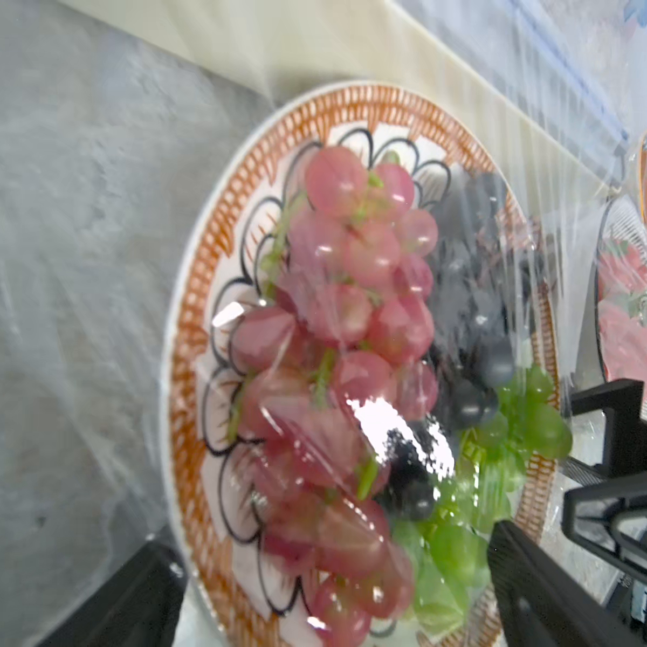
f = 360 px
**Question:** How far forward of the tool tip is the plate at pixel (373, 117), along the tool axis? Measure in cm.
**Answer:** Close to 7.5 centimetres.

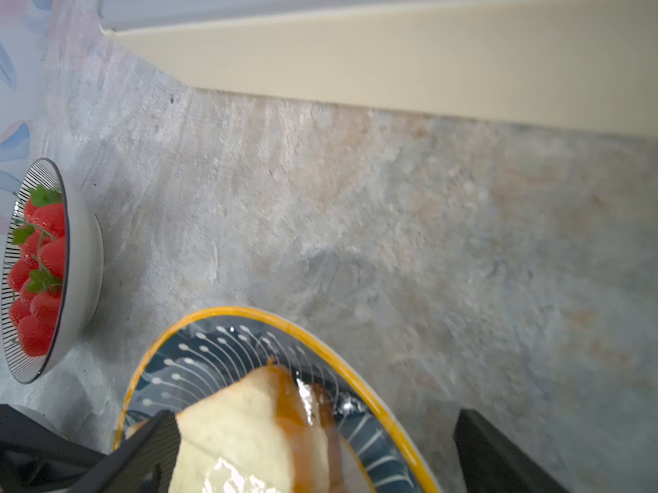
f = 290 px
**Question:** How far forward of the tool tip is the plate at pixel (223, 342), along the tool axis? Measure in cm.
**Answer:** Close to 4.7 centimetres.

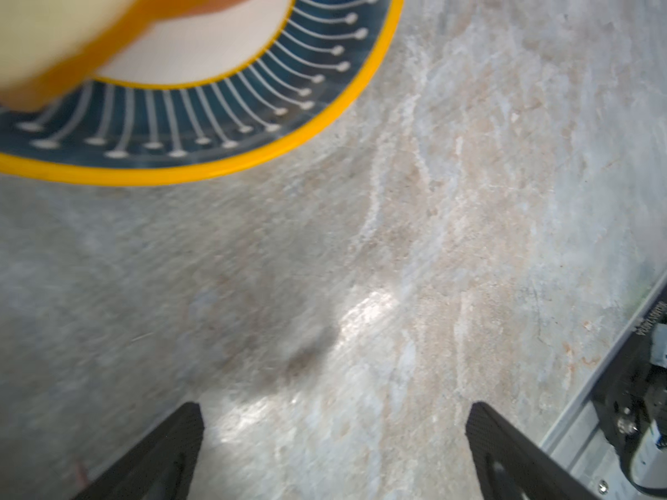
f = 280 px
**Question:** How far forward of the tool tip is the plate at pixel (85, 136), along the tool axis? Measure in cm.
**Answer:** Close to 2.6 centimetres.

